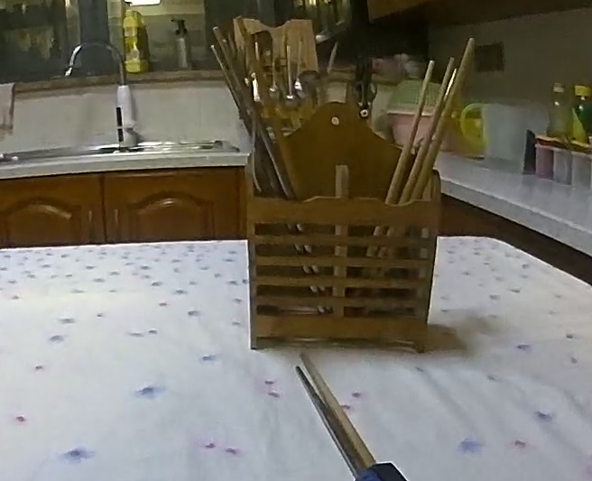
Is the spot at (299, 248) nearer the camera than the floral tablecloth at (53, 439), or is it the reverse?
The floral tablecloth at (53, 439).
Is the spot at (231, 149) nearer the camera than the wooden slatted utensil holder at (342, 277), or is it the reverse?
The wooden slatted utensil holder at (342, 277).
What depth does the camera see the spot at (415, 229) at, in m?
0.402 metres.
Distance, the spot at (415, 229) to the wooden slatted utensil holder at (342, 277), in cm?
6.5 centimetres.
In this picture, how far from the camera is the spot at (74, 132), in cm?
177.3 centimetres.
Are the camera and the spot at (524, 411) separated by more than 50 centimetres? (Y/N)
N.
